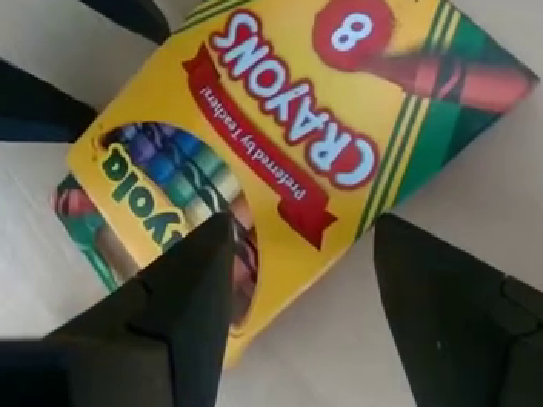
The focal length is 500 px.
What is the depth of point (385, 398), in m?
0.124
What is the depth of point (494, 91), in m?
0.100
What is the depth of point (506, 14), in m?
0.115
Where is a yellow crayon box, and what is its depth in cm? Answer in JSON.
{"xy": [323, 82], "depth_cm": 10.9}
